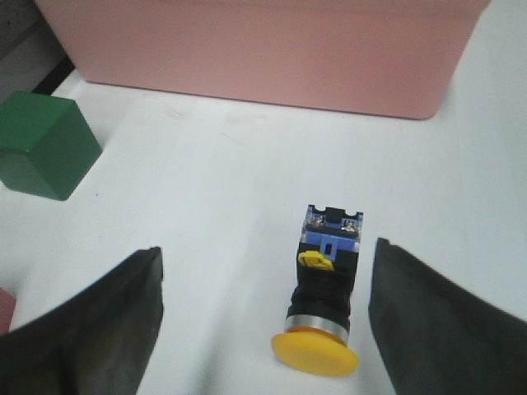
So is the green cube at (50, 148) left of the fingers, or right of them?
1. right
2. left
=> 2
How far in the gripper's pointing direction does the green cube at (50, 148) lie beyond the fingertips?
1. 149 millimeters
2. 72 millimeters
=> 1
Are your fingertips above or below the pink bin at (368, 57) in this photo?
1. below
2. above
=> 1
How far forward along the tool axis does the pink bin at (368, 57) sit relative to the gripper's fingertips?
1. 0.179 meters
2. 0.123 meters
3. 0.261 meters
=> 1
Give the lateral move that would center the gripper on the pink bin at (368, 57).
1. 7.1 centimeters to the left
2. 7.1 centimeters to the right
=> 2
